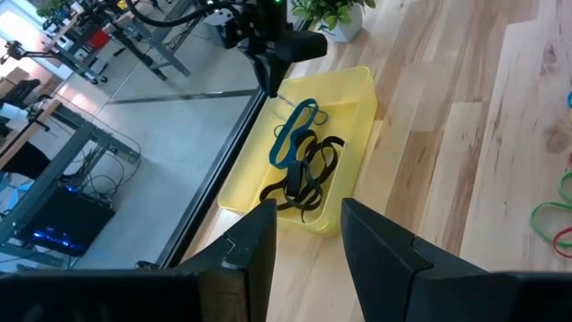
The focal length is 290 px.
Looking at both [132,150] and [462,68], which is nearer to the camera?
[462,68]

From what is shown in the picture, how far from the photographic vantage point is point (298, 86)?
1.712 ft

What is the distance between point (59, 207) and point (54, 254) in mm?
519

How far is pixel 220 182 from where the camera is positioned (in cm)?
56.2

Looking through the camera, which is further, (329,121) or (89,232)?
(89,232)

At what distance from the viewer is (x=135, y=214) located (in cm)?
254.7

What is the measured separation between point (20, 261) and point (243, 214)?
3213mm

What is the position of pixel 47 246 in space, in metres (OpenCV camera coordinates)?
(-2.112, 0.731, 2.517)

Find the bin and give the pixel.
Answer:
(358, 85)

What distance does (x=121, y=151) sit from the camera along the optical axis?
9.974 ft

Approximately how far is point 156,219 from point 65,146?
1219 mm

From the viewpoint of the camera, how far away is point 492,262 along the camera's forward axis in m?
0.28

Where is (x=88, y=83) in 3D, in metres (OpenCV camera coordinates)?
(-3.103, -1.235, 4.447)

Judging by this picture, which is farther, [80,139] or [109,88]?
[109,88]

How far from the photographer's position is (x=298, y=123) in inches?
20.82

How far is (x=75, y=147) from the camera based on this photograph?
2.72 metres

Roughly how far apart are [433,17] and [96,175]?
3477mm

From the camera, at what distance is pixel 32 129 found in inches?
90.04
